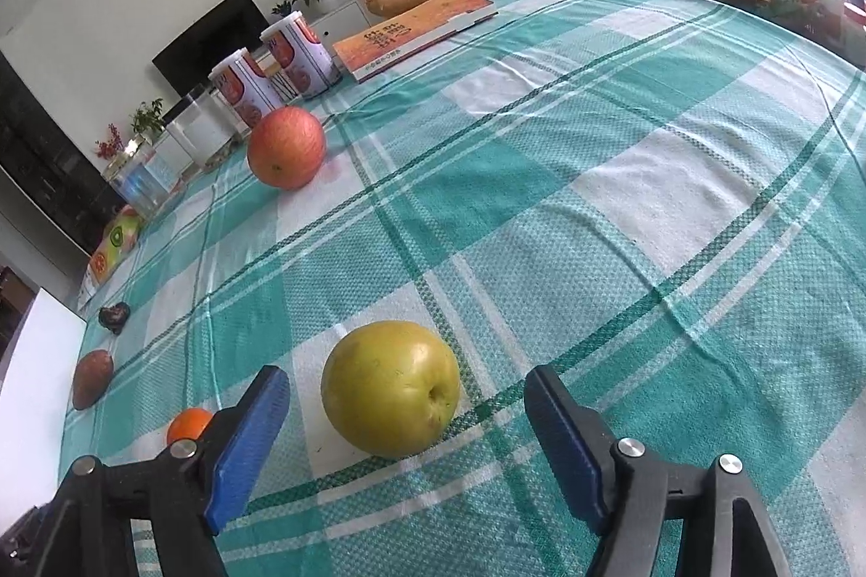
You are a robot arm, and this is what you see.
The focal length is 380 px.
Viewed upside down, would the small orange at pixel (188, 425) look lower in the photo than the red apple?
No.
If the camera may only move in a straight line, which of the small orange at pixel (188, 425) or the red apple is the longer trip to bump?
The red apple.
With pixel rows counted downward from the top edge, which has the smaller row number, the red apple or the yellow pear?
The red apple.
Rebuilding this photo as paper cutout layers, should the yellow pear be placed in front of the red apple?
Yes.
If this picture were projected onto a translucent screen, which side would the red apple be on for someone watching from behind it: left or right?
Right.
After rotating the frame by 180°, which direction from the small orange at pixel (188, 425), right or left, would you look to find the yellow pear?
Left.
